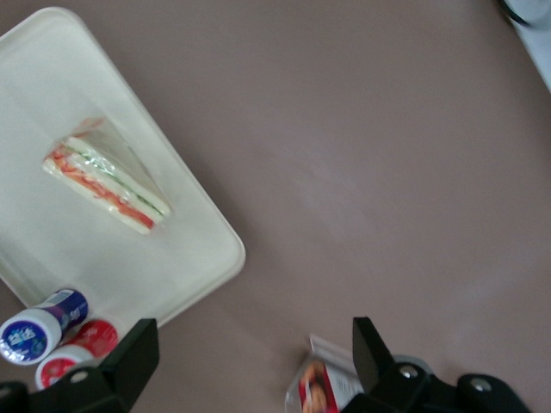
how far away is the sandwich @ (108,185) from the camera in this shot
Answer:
34.7 cm
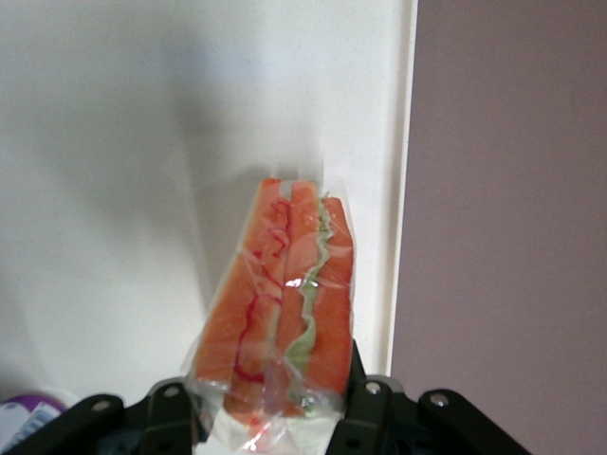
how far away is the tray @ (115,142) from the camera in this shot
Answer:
20.1 cm
